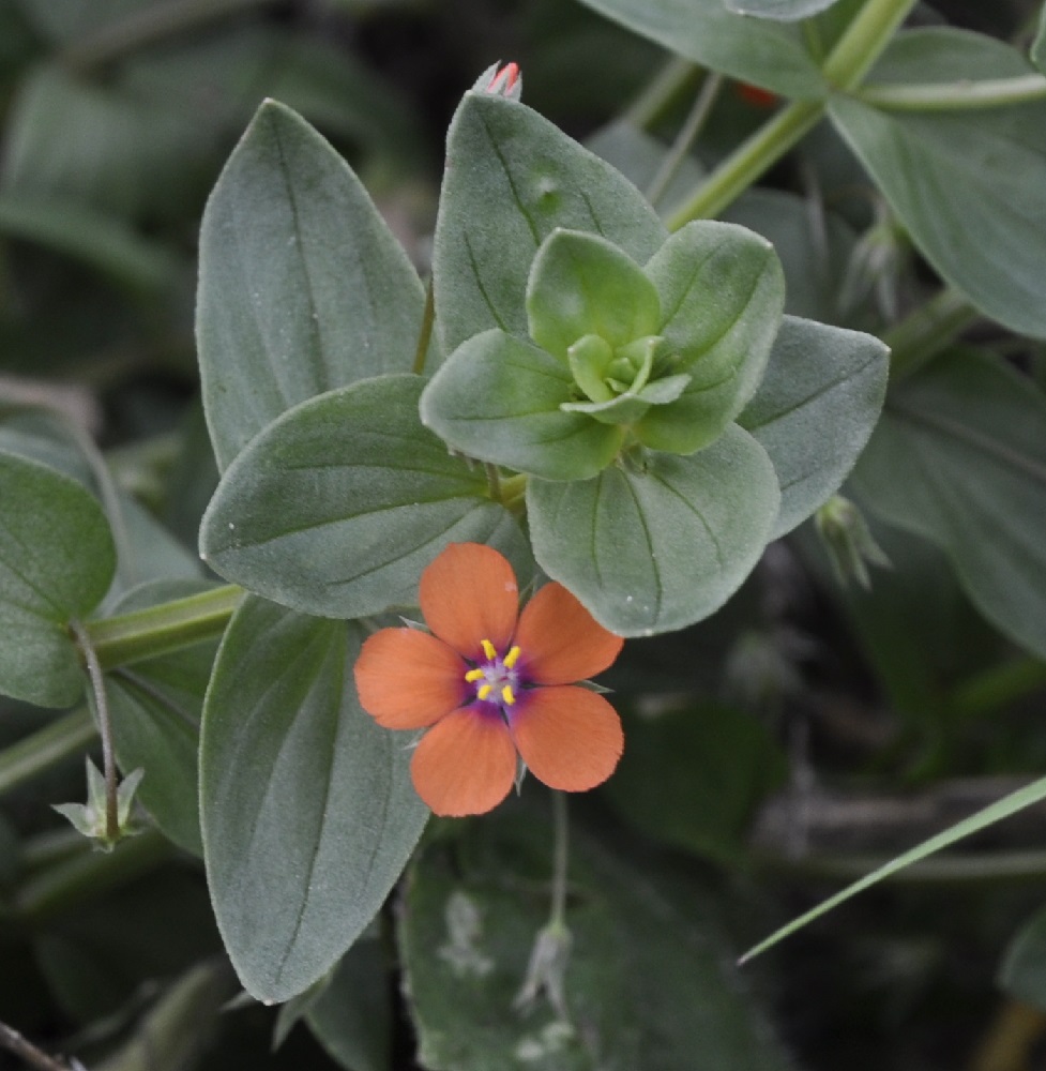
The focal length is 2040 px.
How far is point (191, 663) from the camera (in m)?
0.103
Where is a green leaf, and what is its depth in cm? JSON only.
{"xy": [297, 798], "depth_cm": 9.6}
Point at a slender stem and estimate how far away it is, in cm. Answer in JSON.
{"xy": [103, 729], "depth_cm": 9.2}
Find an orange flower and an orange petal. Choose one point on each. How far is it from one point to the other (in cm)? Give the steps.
Orange flower: at (493, 684), depth ≈ 9.1 cm
Orange petal: at (470, 598), depth ≈ 8.9 cm
Difference in the image plane ≈ 0.4 cm
Depth difference = 9.1 − 8.9 = 0.2 cm
Total distance = √(difference in the image plane² + depth difference²) = √(0.4² + 0.2²) = 0.4 cm
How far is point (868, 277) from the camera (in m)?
0.120
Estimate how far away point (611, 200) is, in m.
0.093
